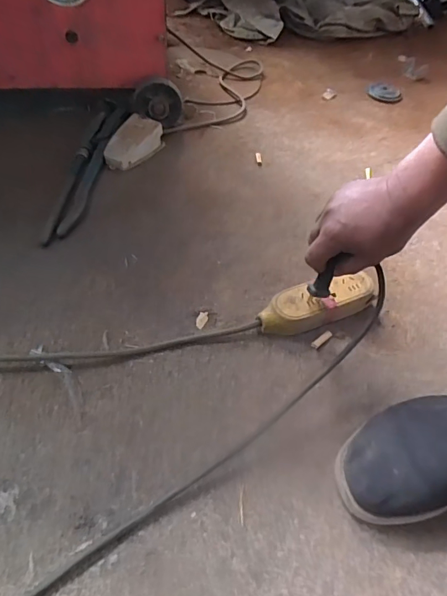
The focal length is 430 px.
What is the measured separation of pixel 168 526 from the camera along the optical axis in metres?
0.402

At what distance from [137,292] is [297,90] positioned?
73.1cm

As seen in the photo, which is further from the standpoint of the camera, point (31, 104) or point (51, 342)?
point (31, 104)

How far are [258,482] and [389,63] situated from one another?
3.837ft

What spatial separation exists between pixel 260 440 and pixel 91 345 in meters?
0.229

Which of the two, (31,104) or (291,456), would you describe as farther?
(31,104)

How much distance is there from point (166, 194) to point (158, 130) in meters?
0.142

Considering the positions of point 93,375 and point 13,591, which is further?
point 93,375

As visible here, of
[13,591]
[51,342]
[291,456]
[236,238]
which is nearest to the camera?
[13,591]

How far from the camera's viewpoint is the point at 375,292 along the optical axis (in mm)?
576

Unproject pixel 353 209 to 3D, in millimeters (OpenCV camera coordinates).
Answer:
(134, -90, 441)

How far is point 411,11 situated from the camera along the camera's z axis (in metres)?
1.298

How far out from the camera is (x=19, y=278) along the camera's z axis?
58.0cm

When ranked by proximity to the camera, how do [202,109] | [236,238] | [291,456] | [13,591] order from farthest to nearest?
[202,109]
[236,238]
[291,456]
[13,591]

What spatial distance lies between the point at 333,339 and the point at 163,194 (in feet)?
1.203

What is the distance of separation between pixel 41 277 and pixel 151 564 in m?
0.384

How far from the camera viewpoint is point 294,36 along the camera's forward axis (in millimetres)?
1201

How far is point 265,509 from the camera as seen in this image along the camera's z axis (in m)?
0.419

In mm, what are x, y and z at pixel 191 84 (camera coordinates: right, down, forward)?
(-71, -479, 965)

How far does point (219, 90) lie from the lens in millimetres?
970

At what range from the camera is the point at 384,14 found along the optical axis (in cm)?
126.4

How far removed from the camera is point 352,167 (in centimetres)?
83.0

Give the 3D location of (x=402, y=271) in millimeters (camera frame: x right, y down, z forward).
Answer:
(268, -39, 643)
